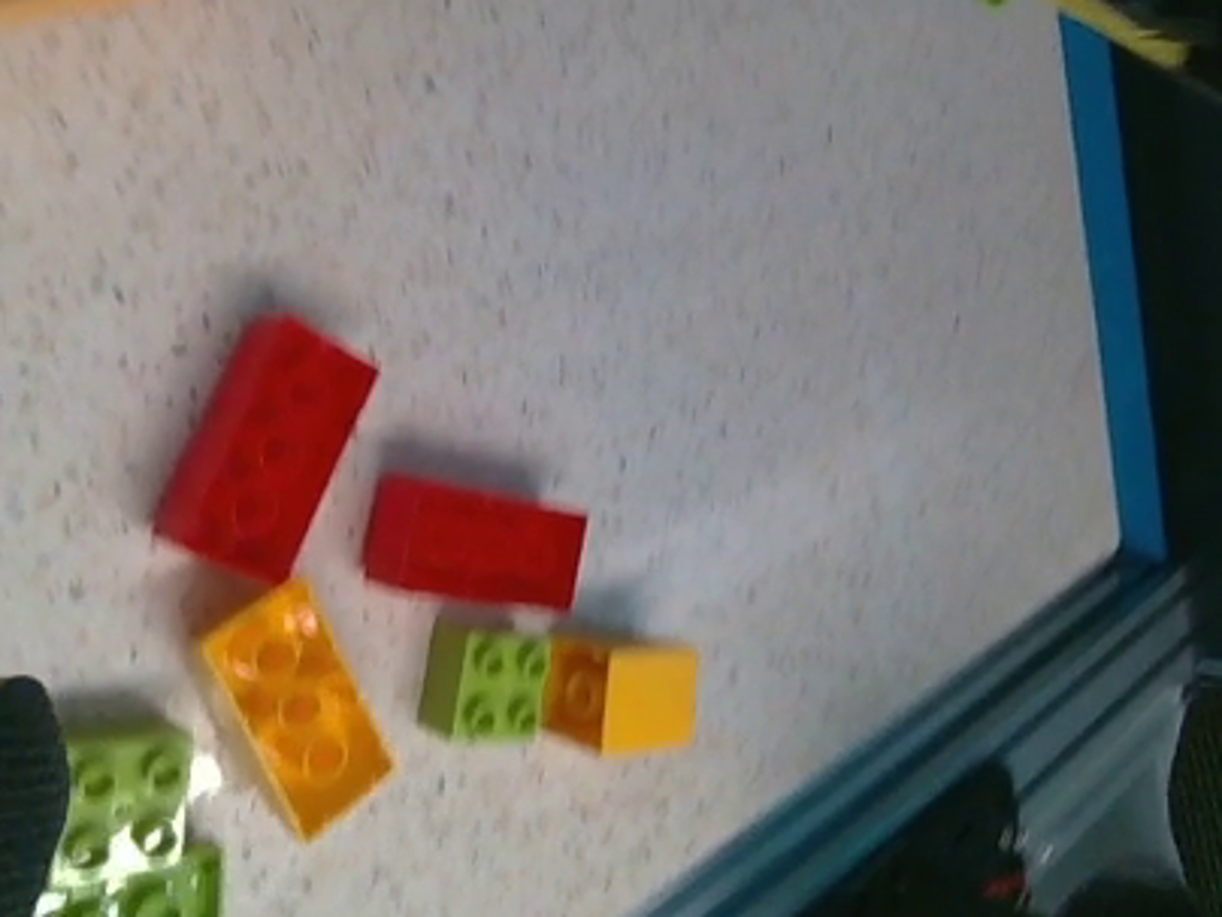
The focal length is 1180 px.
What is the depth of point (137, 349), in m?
0.30
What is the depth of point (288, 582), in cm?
30.3
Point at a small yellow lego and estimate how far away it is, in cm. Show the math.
Position in the image: (300, 712)
Edges: (247, 737), (351, 682)
Size in pixels = √((351 − 247)² + (737 − 682)²) = 118 px
Physical size ≈ 2.9 cm
Distance from the camera = focal length × physical size ÷ size in pixels = 1180 × 2.9 ÷ 118 = 29.0 cm
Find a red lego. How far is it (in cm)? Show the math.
Position in the image: (258, 461)
Edges: (214, 562), (313, 335)
Size in pixels = √((313 − 214)² + (562 − 335)²) = 248 px
Physical size ≈ 6.2 cm
Distance from the camera = focal length × physical size ÷ size in pixels = 1180 × 6.2 ÷ 248 = 29.5 cm
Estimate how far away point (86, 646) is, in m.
0.29
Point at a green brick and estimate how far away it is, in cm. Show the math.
Position in the image: (482, 673)
Edges: (427, 677), (544, 696)
Size in pixels = √((544 − 427)² + (696 − 677)²) = 119 px
Physical size ≈ 3.6 cm
Distance from the camera = focal length × physical size ÷ size in pixels = 1180 × 3.6 ÷ 119 = 35.7 cm
